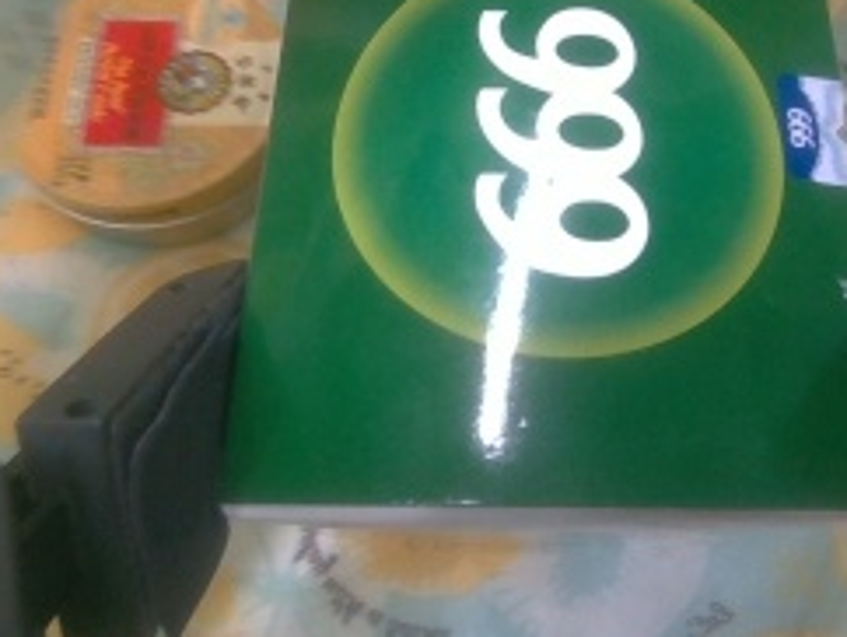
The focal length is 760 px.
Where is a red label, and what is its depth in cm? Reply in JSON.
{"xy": [145, 127], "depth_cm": 18.6}
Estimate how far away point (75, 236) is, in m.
0.181
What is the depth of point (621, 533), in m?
0.169
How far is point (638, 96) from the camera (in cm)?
8.1
